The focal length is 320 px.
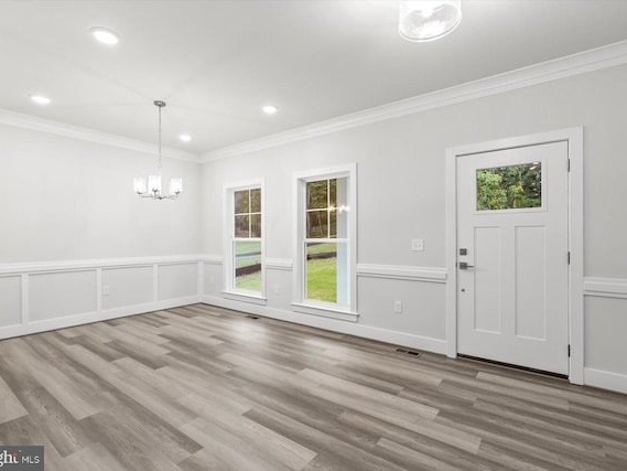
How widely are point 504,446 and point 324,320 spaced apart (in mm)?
2546

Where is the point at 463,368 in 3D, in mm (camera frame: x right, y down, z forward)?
(1396, 1239, 2919)

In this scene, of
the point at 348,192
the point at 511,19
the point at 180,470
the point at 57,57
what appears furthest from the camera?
the point at 348,192

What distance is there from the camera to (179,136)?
15.8ft

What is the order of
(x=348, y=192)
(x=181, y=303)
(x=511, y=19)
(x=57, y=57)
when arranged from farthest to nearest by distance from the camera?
(x=181, y=303) → (x=348, y=192) → (x=57, y=57) → (x=511, y=19)

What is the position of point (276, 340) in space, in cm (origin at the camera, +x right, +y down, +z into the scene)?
(-44, 125, 379)

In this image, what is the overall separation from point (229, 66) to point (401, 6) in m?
1.66

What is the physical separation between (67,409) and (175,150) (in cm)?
427

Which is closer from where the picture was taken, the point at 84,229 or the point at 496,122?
the point at 496,122

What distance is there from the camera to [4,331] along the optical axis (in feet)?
12.8

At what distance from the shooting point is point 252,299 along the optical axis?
5055 millimetres

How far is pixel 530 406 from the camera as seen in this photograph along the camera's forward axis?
2.26m

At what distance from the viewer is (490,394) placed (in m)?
2.45

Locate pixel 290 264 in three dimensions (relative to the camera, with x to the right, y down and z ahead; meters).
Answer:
(-0.33, 0.41, 4.57)

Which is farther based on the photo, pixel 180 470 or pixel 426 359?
pixel 426 359

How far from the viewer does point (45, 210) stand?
422 centimetres

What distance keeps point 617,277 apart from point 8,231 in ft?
20.7

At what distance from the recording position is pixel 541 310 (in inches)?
109

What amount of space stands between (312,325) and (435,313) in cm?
169

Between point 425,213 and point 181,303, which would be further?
point 181,303

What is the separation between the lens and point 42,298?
4.20m

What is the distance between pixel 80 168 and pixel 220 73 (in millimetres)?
2945

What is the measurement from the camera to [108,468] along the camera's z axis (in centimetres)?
173
